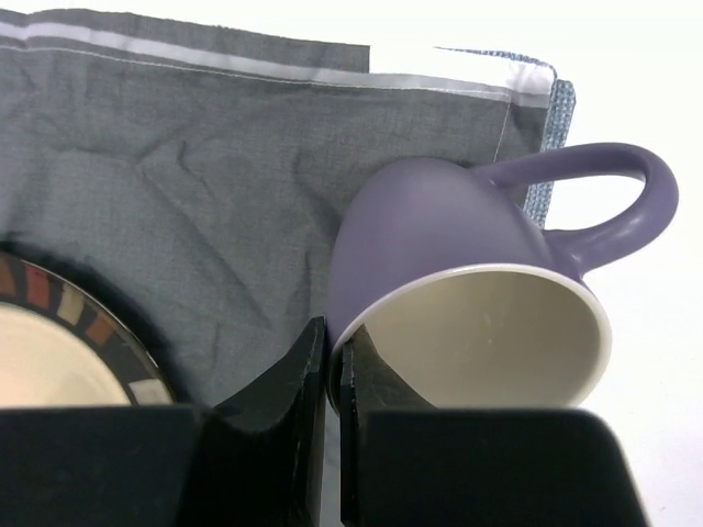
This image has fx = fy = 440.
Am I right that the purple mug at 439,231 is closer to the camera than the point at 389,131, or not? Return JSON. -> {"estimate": true}
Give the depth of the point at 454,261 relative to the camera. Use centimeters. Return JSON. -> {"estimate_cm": 10.6}
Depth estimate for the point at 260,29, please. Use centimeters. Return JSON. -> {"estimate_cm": 20.6}
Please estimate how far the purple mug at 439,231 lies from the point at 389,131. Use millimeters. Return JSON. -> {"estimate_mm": 106}
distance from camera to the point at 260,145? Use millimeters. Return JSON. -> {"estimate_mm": 210}
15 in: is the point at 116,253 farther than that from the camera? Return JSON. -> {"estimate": false}
